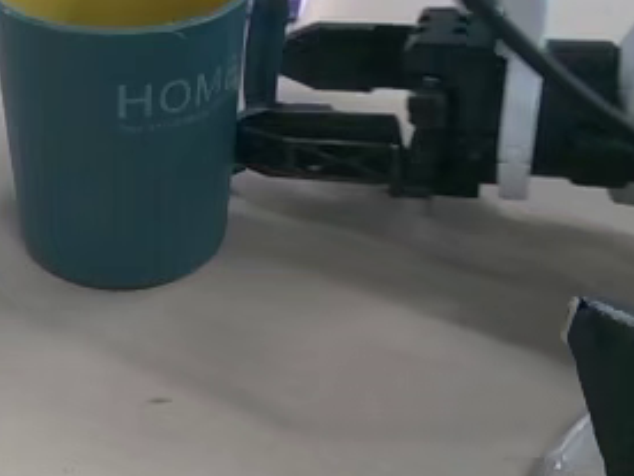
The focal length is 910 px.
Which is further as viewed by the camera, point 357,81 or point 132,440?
point 357,81

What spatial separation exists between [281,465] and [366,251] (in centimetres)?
10.2

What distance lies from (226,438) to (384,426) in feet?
0.15

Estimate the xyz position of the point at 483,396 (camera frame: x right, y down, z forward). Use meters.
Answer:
(0.047, 0.046, 0.273)

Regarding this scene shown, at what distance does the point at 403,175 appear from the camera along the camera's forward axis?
311mm

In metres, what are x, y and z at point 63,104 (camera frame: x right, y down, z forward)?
(-0.072, -0.038, 0.253)

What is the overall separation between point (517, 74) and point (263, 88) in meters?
0.09

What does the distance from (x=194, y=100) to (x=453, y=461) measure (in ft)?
0.41

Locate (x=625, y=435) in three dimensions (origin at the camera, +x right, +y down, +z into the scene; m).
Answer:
(0.030, 0.019, 0.093)

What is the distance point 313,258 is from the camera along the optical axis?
317mm

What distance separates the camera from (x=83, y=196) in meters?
0.27

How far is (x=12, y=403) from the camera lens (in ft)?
0.81

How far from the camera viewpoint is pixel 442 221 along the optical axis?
343 millimetres

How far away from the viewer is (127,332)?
0.905ft

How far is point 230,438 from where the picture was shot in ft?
0.81

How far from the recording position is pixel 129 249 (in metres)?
0.28

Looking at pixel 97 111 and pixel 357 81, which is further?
pixel 357 81

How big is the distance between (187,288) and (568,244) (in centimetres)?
13.8

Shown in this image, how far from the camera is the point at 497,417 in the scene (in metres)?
0.27

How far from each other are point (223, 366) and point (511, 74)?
0.12 meters
